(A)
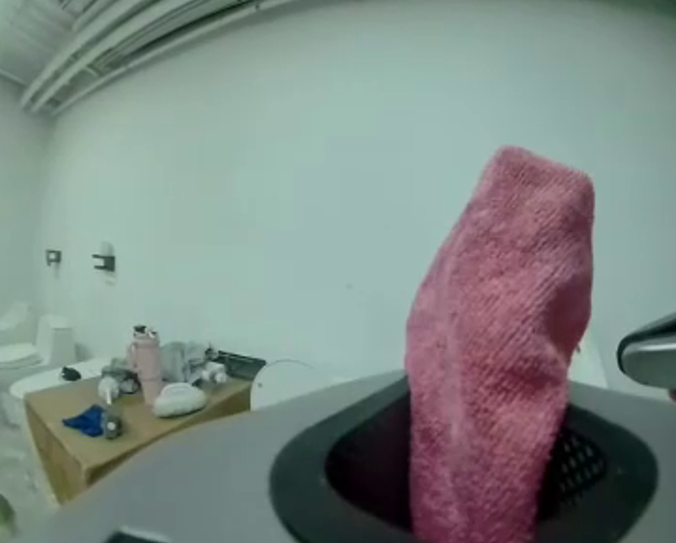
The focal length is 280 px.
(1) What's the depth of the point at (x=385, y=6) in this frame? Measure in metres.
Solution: 1.05 m.
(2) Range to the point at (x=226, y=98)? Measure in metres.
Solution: 1.41 m.
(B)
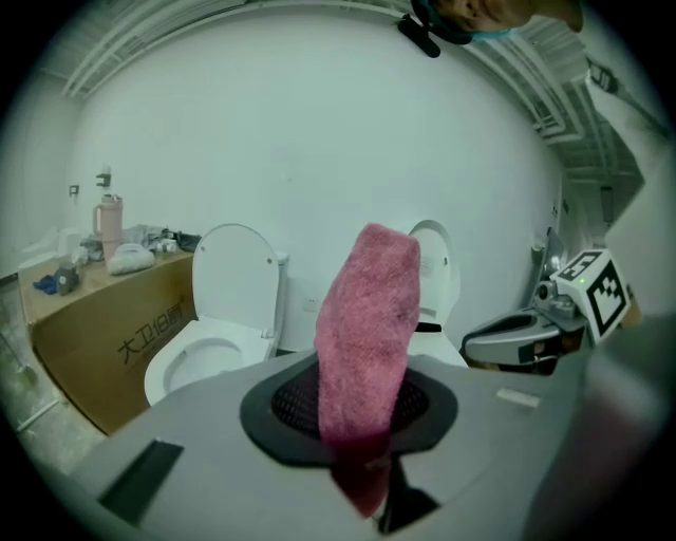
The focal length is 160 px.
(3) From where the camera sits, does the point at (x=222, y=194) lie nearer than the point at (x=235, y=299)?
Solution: Nope.
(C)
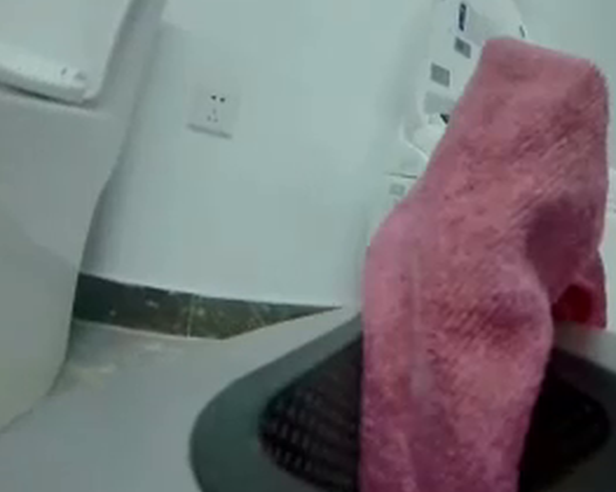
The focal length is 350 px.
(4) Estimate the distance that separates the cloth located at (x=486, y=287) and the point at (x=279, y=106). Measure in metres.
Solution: 0.69 m.
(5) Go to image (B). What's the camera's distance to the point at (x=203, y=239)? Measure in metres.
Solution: 0.48 m.
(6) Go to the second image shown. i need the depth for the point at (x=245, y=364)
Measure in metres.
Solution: 0.43 m.
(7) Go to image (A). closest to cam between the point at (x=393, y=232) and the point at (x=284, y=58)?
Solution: The point at (x=393, y=232).
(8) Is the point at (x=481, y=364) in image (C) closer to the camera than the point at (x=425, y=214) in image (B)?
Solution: Yep.
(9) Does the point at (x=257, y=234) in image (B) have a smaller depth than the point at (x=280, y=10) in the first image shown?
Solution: Yep.
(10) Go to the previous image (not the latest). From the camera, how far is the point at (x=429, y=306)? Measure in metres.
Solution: 0.76 m.
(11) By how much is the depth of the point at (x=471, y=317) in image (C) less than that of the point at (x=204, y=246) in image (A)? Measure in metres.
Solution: 1.38 m.
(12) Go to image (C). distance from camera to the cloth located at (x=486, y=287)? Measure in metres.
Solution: 0.06 m.
